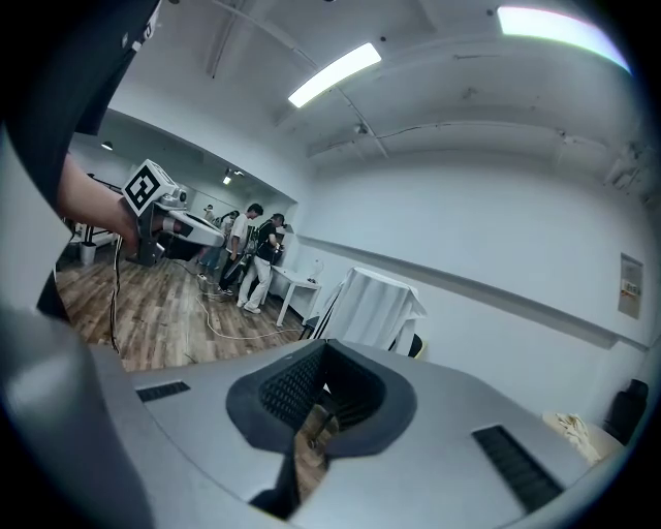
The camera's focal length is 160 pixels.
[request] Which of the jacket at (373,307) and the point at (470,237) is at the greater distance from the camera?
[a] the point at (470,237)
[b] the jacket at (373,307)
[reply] a
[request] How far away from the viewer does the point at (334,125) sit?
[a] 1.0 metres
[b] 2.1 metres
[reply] b
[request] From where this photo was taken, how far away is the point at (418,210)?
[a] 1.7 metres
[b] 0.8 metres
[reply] a
